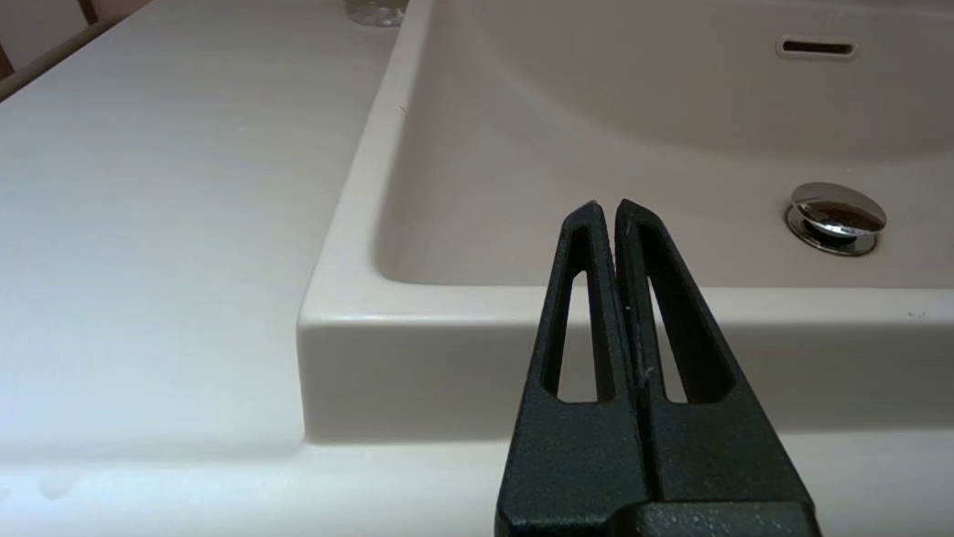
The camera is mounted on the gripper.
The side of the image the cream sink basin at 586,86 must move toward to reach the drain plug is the right.
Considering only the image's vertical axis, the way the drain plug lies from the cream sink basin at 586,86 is down.
